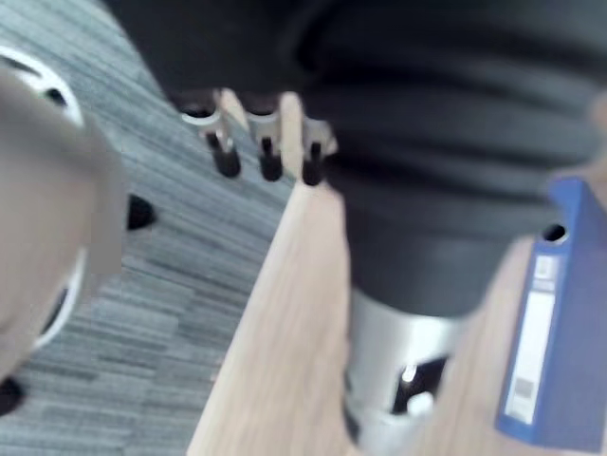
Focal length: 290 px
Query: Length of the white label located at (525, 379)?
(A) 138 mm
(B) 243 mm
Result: A
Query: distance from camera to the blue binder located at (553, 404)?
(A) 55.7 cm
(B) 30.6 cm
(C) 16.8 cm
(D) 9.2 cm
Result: B
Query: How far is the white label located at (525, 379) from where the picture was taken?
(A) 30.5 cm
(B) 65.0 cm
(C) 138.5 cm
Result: A
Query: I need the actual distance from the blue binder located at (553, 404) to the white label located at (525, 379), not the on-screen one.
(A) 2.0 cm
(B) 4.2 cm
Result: B
